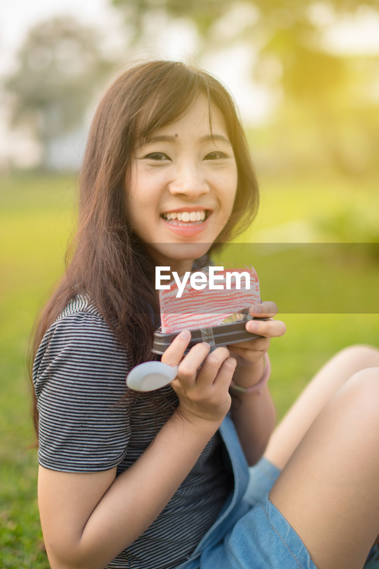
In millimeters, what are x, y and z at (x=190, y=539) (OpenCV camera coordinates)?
(4, 750, 1519)

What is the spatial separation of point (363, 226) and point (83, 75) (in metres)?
13.1

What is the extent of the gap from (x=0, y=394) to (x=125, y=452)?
289 centimetres

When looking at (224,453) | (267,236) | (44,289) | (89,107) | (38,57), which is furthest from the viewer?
(38,57)

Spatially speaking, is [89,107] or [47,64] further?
[47,64]

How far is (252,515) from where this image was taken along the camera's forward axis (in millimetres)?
1465

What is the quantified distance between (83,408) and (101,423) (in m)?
0.06

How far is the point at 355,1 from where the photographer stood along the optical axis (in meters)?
10.2

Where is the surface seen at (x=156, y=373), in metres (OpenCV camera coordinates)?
(-0.07, 0.19, 1.11)

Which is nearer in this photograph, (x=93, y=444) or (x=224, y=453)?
(x=93, y=444)

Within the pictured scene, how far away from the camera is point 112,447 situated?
4.12ft

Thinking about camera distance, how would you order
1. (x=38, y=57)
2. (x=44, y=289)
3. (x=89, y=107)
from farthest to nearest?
1. (x=38, y=57)
2. (x=44, y=289)
3. (x=89, y=107)

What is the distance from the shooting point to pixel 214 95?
5.32 ft

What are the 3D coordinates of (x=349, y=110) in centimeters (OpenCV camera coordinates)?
(385, -419, 1224)

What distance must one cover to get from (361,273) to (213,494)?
22.3ft

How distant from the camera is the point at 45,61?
17.7m

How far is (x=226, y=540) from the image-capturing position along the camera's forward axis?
1525 millimetres

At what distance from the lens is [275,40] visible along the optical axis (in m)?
11.6

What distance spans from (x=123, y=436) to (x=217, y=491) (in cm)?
54

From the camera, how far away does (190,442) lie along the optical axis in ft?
4.35

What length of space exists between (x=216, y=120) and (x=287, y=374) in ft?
9.89

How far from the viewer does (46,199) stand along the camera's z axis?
1718 cm
